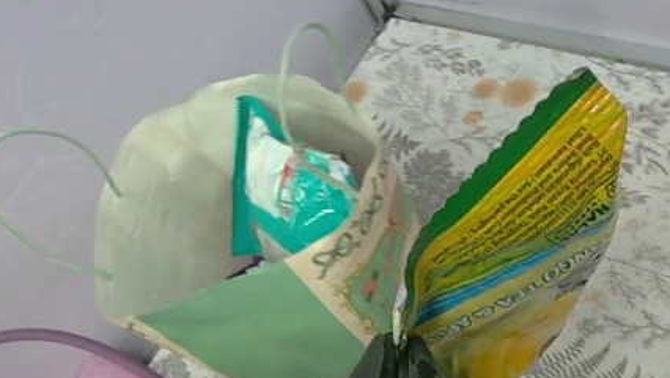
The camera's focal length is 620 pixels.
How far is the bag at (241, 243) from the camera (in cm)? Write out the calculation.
Real size ≈ 21.5 cm
Edges: (97, 296), (400, 186)
Size in pixels = √((400 - 97)² + (296 - 186)²) = 322 px
Distance = focal length · real size / size in pixels = 620 · 21.5 / 322 = 41.4 cm
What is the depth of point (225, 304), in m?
0.371
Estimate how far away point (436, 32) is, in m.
0.760
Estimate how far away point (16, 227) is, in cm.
59.5
